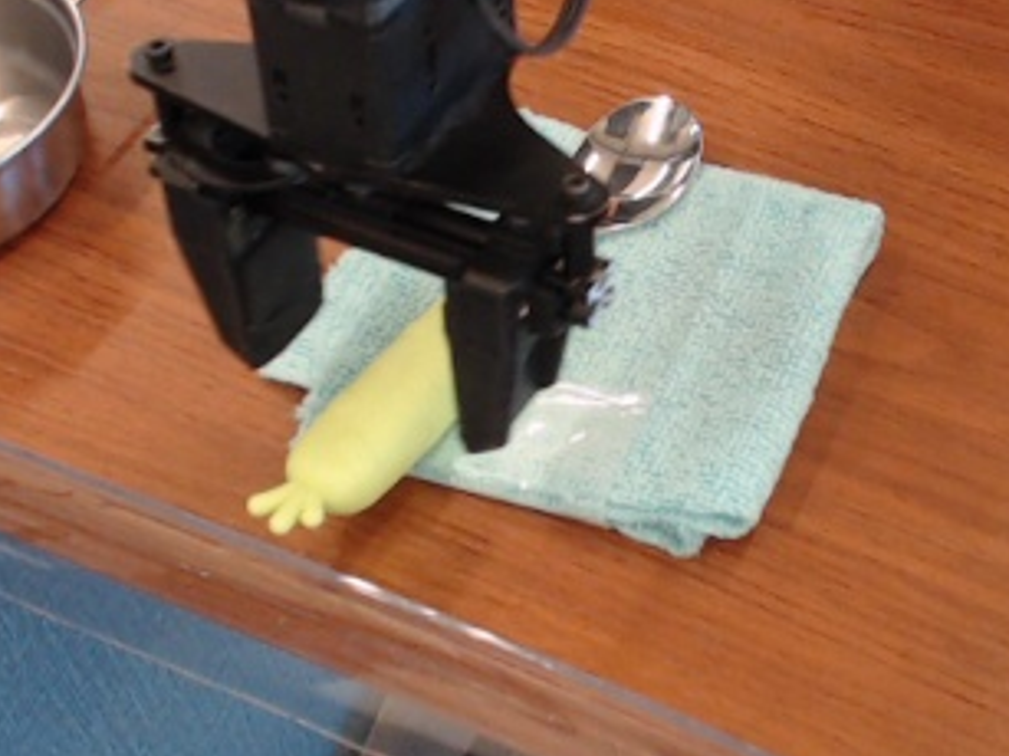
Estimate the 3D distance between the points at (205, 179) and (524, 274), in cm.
6.9
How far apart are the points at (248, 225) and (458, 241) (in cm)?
5.0
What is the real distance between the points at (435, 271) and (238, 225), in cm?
4.3
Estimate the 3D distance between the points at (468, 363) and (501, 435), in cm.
2.1
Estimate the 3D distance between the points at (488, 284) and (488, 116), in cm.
3.3
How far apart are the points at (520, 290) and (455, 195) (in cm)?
2.1
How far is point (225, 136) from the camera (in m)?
0.386
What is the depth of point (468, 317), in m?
0.369
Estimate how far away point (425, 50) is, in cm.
35.7
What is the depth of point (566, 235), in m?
0.361
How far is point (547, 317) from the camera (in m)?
0.379
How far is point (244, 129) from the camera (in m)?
0.372
